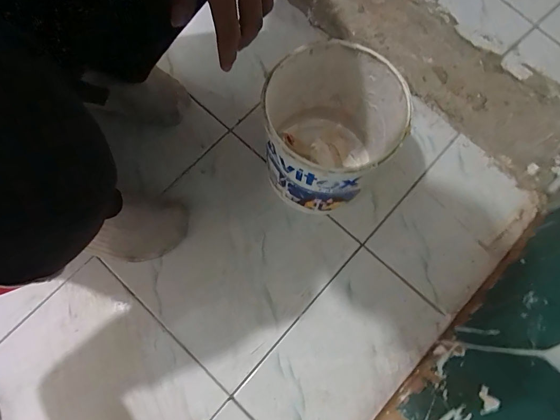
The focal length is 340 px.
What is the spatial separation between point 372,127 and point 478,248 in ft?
0.86

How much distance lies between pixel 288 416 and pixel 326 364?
0.09m

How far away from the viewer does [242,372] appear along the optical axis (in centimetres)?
49.6

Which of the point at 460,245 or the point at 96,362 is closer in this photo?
the point at 96,362

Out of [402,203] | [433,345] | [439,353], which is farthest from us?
[402,203]

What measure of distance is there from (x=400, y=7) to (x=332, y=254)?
0.53m

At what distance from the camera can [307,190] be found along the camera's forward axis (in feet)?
1.55

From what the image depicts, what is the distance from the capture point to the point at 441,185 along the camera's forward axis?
589 mm

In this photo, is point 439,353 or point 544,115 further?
point 544,115

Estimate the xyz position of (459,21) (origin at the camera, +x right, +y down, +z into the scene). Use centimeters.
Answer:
(36.6, -38.4, 71.0)

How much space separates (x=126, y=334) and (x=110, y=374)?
56 mm

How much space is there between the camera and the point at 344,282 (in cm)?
53.4

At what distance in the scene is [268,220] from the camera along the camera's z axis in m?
0.56

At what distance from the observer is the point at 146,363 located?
49.4 cm

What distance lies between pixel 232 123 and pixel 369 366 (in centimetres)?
45.4

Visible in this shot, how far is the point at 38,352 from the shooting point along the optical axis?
502 millimetres

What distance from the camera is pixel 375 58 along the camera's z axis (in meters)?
0.45

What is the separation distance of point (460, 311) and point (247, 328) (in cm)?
31.6

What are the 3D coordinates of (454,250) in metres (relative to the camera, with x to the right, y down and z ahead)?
(0.279, 0.065, 0.549)

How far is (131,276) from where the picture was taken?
53.1 cm

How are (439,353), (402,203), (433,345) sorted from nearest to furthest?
(439,353)
(433,345)
(402,203)

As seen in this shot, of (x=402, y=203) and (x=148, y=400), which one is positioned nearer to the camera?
(x=148, y=400)

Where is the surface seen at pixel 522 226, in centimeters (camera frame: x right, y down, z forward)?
(40.1, 2.7, 57.0)
